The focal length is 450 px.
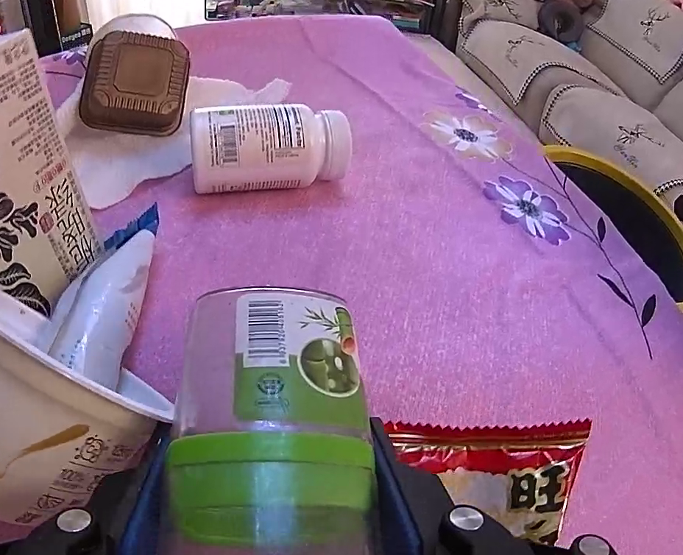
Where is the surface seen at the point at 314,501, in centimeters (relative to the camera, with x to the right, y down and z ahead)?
(-0.4, 4.1, 7.6)

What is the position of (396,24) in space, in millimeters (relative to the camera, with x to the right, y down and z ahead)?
(362, -1425, 2273)

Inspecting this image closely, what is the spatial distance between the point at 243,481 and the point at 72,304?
110 mm

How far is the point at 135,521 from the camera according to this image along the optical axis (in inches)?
2.65

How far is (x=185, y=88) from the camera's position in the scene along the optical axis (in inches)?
10.47

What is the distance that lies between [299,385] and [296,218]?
0.506 ft

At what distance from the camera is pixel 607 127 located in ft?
3.93

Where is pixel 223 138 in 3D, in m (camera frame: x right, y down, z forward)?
(-0.056, -0.070, 0.211)

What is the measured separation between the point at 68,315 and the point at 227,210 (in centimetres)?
10.9

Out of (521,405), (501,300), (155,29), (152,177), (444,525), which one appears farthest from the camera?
(155,29)

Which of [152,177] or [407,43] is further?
[407,43]

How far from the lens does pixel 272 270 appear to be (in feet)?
0.68

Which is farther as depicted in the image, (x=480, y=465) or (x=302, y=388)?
(x=480, y=465)

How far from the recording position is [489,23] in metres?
1.81

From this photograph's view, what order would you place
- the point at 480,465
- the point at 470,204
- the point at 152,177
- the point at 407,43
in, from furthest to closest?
the point at 407,43
the point at 470,204
the point at 152,177
the point at 480,465

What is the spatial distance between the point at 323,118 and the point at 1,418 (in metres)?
0.21

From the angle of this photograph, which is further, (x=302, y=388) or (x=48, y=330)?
(x=48, y=330)

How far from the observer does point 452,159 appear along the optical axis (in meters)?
0.30

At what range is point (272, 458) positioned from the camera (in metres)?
0.08

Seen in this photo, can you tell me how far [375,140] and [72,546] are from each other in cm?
29.1

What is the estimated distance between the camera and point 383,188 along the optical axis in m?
0.26

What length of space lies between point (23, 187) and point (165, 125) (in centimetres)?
14.6

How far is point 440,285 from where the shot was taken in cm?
21.8
